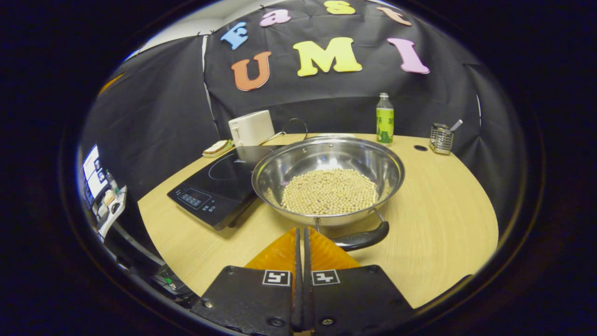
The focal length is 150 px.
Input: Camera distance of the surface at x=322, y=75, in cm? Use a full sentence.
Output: The surface at x=322, y=75 lies at roughly 64.3 cm from the camera.
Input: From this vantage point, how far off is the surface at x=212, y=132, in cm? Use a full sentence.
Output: The surface at x=212, y=132 sits 91.6 cm from the camera.
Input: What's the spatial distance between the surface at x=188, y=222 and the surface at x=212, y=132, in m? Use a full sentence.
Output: The 3D distance between the surface at x=188, y=222 and the surface at x=212, y=132 comes to 0.889 m.
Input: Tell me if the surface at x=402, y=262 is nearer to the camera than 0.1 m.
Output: no
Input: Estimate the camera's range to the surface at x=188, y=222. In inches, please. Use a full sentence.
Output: The depth of the surface at x=188, y=222 is 9.8 in.
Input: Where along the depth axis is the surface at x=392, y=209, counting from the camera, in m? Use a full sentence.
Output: The camera sees the surface at x=392, y=209 at a depth of 0.221 m.
